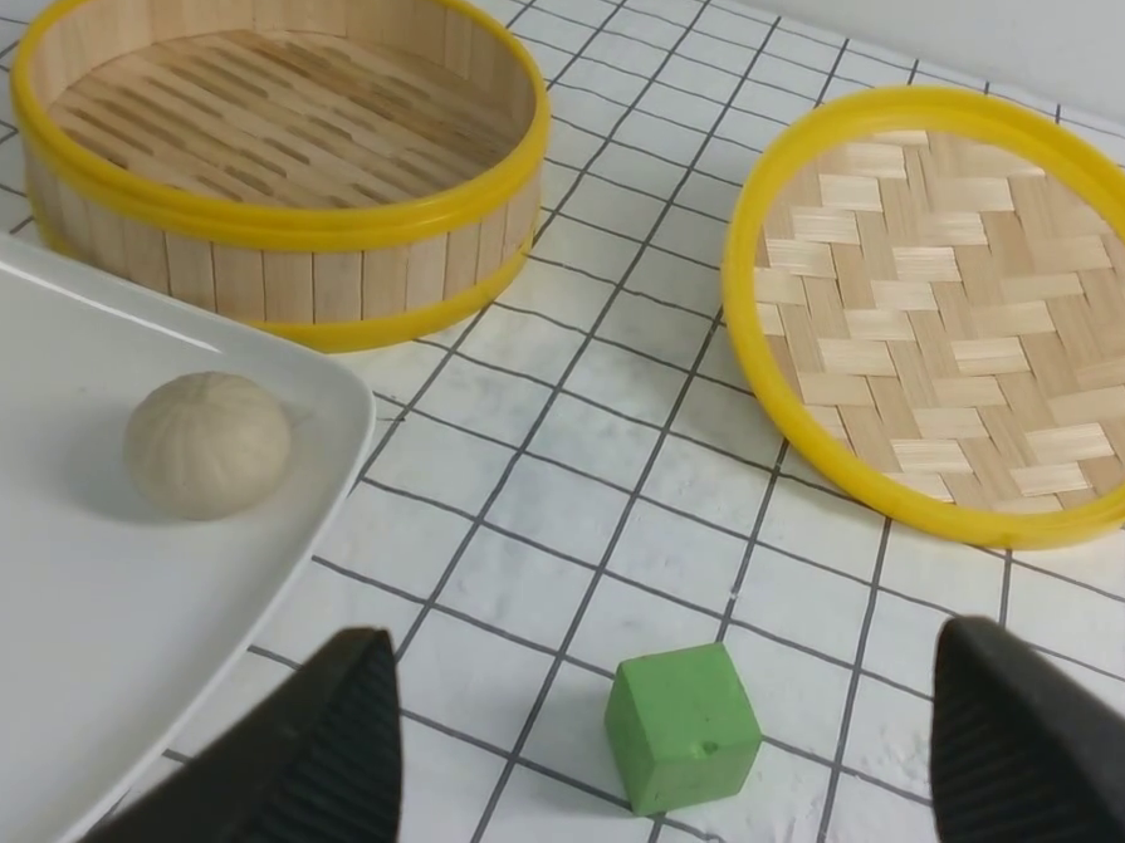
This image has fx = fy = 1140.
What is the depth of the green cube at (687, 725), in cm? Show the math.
Real size ≈ 4.6 cm
Edge pixels: (611, 746), (752, 708)
Size in the image = √((752 − 611)² + (746 − 708)²) = 146 px
Depth = focal length × real size ÷ size in the image = 1140 × 4.6 ÷ 146 = 35.9 cm
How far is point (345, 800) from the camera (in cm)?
9.8
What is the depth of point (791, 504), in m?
0.453
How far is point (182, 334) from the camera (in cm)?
44.4
